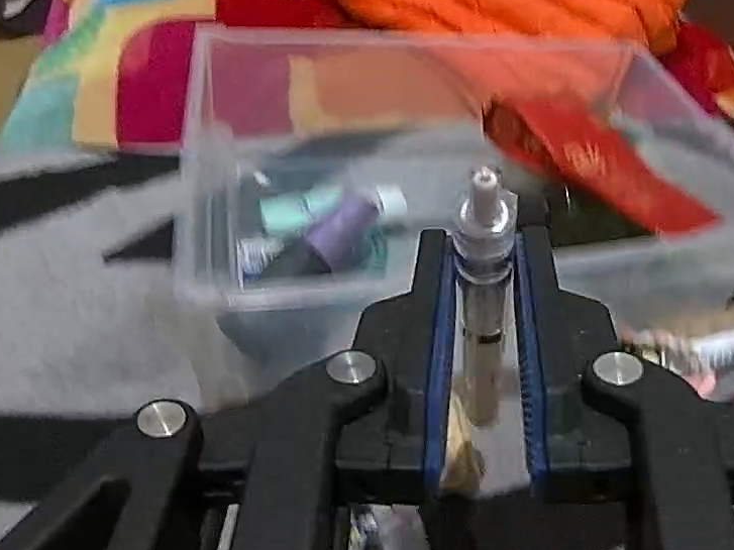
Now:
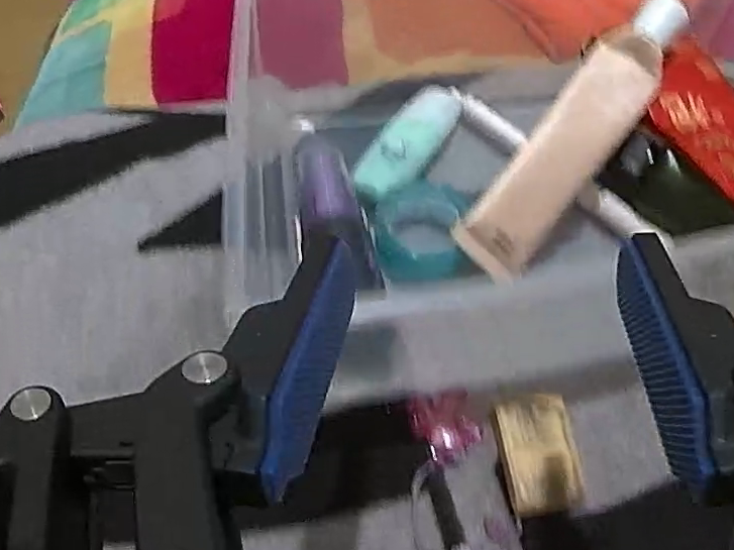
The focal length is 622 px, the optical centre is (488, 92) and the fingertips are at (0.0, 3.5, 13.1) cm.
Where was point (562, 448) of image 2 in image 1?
[467, 437]
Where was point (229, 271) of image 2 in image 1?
[178, 283]
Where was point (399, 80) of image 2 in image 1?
[337, 131]
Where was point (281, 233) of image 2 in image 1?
[224, 255]
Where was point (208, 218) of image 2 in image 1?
[162, 240]
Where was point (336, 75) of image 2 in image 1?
[281, 125]
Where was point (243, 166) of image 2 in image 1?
[194, 198]
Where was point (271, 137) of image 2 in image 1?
[219, 176]
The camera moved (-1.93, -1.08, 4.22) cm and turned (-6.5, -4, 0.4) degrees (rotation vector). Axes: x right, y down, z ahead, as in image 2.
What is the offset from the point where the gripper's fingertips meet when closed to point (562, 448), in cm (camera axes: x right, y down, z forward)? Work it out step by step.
Same point in image 1: (467, 437)
Lens distortion: noticeable, but triangulation still works here
With the camera's turn undone = (467, 437) rotated by (6.5, 4, -0.4) degrees = (512, 350)
Disparity in y = 350 − 448 = -98 px
Pixels from centre = 350 − 92 = 258 px
Depth = (focal length × move down − pixels from centre × move ahead) ÷ disparity = (622 × (-1.08) − 258 × 4.22) ÷ (-98) = (-671.76 − 1088.76) ÷ (-98) = -1760.52 ÷ (-98) = 18.0 cm
Right of the camera ≈ 2.4 cm
Down from the camera ≈ 11.7 cm
Offset = (right, down, depth) − fingertips = (2.4, 11.7, 18.0) − (0.0, 3.5, 13.1) = (2.4, 8.2, 4.9) cm
Between the fingers? no
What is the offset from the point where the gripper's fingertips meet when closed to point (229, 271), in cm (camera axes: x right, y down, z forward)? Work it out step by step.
Same point in image 1: (178, 283)
Lens distortion: too large to triangulate
Depth ≈ 13.8 cm
Right of the camera ≈ -6.3 cm
Down from the camera ≈ 4.4 cm
Offset = (right, down, depth) − fingertips = (-6.3, 4.4, 13.8) − (0.0, 3.5, 13.1) = (-6.3, 0.9, 0.7) cm
Between the fingers? no
